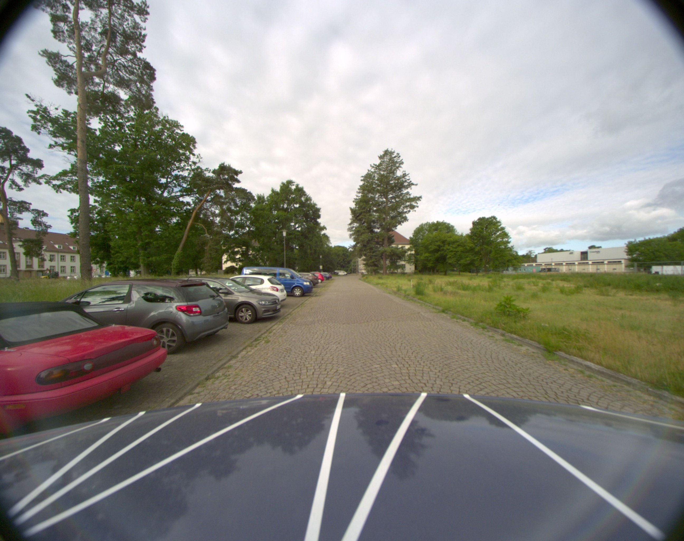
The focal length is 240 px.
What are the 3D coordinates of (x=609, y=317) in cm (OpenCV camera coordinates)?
(880, 148, 794)

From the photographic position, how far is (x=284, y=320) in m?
8.74

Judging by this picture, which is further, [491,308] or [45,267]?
[45,267]

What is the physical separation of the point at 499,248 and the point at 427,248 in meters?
21.4

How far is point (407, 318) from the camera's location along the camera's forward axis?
880cm

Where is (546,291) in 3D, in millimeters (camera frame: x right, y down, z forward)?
(11870, 1046, 14053)

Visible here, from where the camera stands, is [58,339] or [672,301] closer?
[58,339]

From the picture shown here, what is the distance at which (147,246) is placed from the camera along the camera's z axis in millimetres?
35801

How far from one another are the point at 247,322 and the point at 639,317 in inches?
511

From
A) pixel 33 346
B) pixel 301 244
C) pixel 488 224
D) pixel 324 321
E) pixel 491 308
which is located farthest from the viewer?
pixel 301 244

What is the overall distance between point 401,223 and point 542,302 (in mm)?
48714

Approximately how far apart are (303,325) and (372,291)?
12576 millimetres

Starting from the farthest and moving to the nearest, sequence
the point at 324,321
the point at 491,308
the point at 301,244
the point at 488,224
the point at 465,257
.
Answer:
the point at 301,244 → the point at 465,257 → the point at 488,224 → the point at 491,308 → the point at 324,321

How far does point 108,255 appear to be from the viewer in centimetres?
5312

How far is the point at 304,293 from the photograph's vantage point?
15865 mm

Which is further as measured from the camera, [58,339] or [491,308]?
[491,308]

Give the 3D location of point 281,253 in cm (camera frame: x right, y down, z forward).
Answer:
(-1655, -513, 6404)

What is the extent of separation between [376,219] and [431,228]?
31430 mm

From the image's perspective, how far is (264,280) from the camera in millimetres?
10644

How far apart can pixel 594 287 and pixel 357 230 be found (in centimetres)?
4315

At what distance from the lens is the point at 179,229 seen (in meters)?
38.5

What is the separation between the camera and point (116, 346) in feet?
9.90

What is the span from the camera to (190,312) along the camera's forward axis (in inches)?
190
